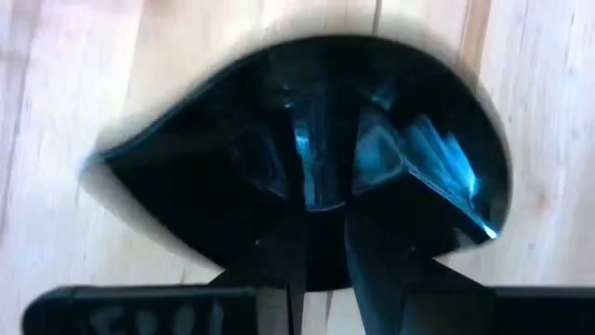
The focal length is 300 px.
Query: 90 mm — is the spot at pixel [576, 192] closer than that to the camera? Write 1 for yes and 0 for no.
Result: 0
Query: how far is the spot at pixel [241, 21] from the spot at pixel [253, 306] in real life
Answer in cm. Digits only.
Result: 10.5
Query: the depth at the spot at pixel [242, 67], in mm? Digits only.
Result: 111
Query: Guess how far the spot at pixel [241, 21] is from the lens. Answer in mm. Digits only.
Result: 111
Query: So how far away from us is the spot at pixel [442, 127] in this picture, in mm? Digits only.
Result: 117
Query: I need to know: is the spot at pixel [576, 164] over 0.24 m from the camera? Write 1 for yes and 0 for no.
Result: 0
